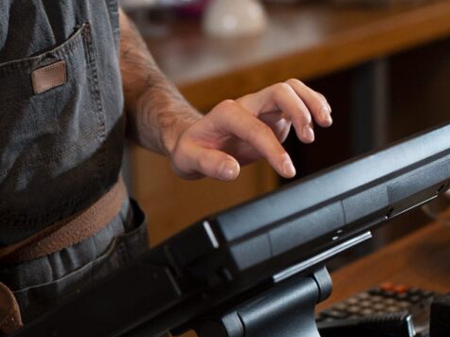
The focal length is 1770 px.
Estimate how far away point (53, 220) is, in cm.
161.2
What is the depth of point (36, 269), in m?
1.61
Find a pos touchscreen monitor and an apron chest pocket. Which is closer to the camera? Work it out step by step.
Pos touchscreen monitor: at (278, 302), depth ≈ 135.7 cm
Apron chest pocket: at (38, 133), depth ≈ 157.2 cm
Compare the depths: 135.7 < 157.2
Closer: pos touchscreen monitor
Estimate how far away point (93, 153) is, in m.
1.63
